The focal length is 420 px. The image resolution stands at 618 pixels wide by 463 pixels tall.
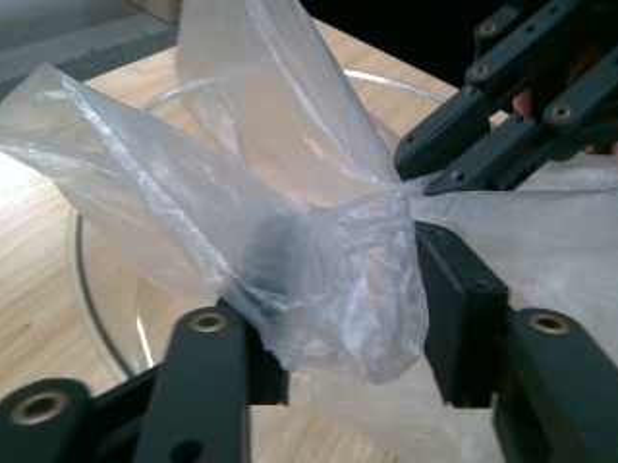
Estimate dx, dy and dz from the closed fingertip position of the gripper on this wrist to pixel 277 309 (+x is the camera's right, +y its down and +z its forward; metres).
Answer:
(-0.017, 0.008, -0.031)

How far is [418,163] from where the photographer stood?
0.151 metres

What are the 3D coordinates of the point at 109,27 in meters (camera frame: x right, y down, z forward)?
(-0.815, -0.832, 1.710)

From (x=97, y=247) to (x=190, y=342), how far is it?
25.3cm

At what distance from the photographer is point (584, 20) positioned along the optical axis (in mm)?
152

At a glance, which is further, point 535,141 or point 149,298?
point 149,298

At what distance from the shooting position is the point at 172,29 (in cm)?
179.3

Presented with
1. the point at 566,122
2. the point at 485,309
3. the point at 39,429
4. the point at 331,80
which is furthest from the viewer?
the point at 331,80

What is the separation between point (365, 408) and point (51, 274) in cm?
21.2

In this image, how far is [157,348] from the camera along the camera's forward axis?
0.249 m

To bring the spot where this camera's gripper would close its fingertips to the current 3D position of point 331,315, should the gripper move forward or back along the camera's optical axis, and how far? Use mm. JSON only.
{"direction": "back", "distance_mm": 28}

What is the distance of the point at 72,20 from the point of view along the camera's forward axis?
1692mm

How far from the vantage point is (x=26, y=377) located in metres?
0.227

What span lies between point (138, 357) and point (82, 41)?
1759 mm

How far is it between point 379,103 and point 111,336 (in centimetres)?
35.6

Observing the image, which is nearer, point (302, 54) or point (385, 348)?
point (385, 348)

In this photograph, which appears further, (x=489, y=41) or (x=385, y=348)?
(x=489, y=41)

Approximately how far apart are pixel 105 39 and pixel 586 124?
1905 millimetres

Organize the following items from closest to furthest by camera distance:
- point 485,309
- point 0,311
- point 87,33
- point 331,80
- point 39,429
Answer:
point 39,429
point 485,309
point 331,80
point 0,311
point 87,33

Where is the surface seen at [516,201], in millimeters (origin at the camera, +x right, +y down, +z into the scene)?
(74, -11, 147)

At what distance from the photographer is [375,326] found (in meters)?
0.087

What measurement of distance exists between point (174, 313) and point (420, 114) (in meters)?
0.339

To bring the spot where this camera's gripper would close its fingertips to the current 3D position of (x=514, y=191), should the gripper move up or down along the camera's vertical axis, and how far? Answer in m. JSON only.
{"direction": "up", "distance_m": 0.022}

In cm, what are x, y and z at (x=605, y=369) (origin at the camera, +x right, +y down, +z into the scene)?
(4.2, 1.9, 5.8)

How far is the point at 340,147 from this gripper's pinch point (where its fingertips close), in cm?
5.7

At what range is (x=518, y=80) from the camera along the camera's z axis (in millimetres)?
157

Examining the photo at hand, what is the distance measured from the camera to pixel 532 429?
0.067 metres
